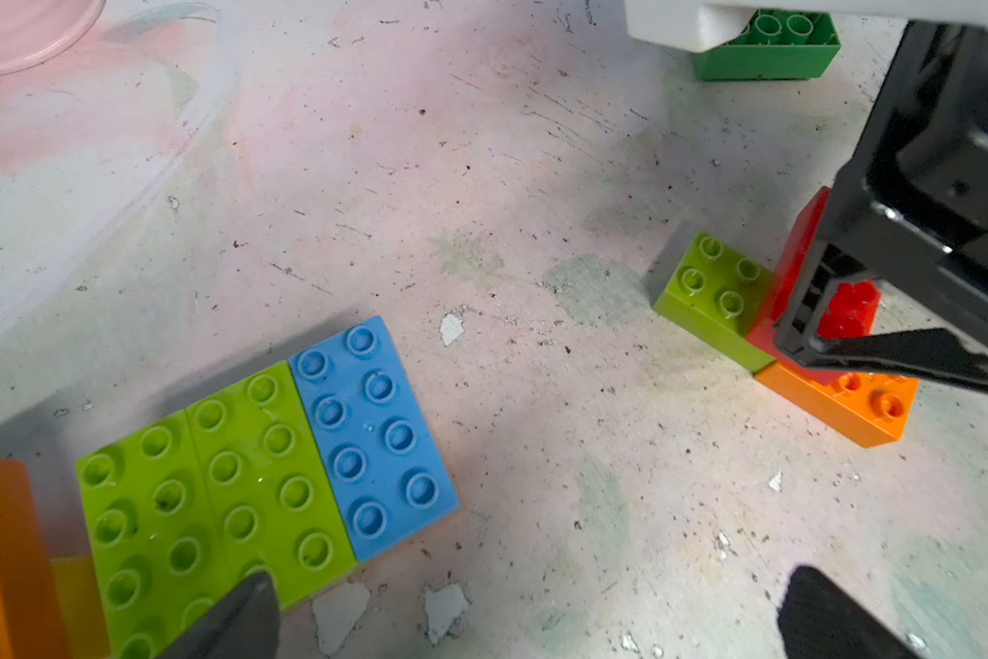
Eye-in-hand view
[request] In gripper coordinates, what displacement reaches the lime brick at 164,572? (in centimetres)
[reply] left 10.1 centimetres, down 4.3 centimetres and forward 3.2 centimetres
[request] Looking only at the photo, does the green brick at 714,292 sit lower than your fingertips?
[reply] no
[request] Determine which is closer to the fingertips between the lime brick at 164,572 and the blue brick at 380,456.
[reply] the blue brick
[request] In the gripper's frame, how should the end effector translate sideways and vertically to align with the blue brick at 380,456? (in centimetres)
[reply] left 4.5 centimetres and down 2.7 centimetres
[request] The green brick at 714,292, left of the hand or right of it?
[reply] right
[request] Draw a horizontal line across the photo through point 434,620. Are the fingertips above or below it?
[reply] above
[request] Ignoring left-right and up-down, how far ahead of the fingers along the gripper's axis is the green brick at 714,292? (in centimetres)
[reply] 11.4 centimetres
